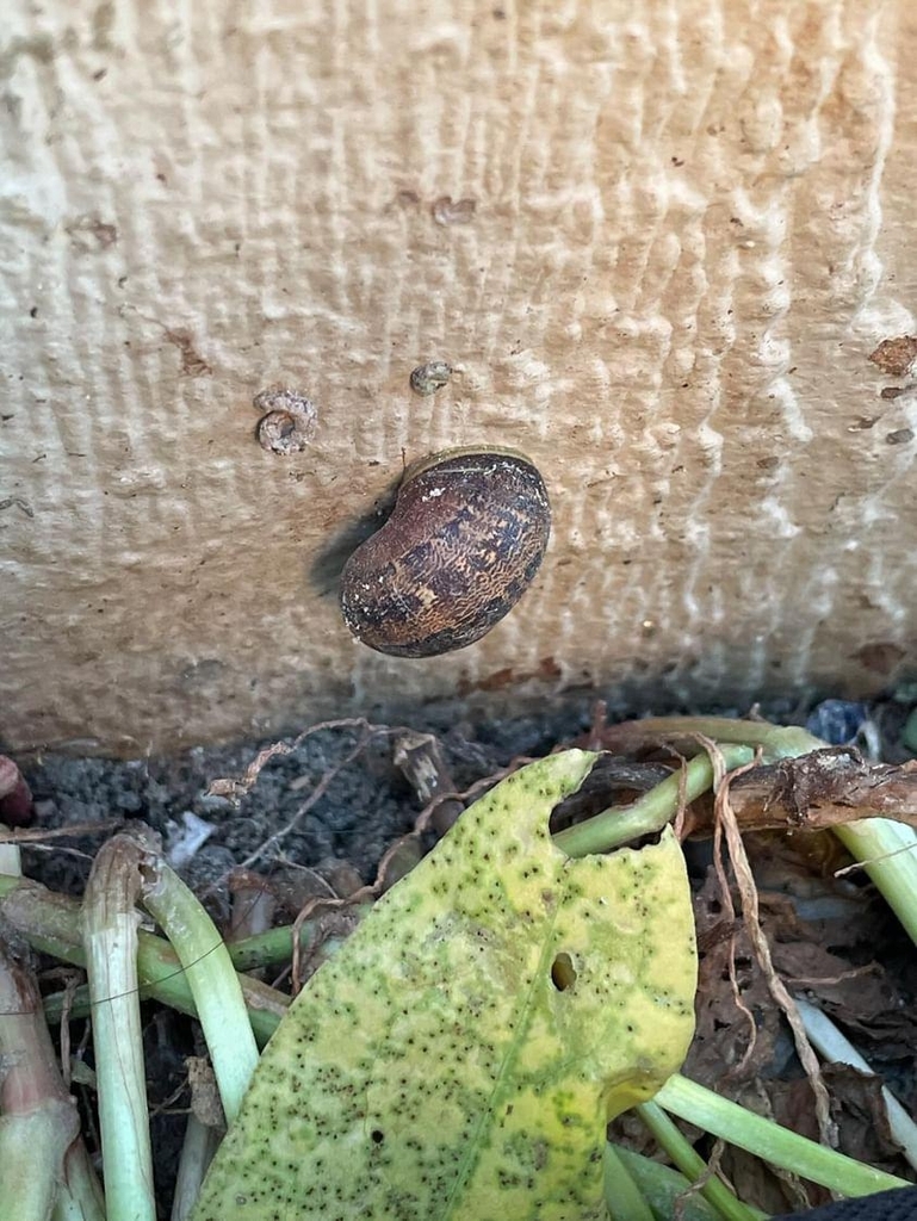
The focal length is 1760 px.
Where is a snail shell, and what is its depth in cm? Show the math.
Pixel: (448, 553)
Opposite edges: (365, 644), (531, 463)
Span in the image = sqrt((531 - 365)^2 + (644 - 463)^2) = 246 px
Actual span: about 3.0 cm
Depth = focal length * actual span / span in the image = 1760 * 3.0 / 246 = 21.5 cm
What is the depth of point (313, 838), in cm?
24.6
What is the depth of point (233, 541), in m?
0.22
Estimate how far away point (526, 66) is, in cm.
18.3
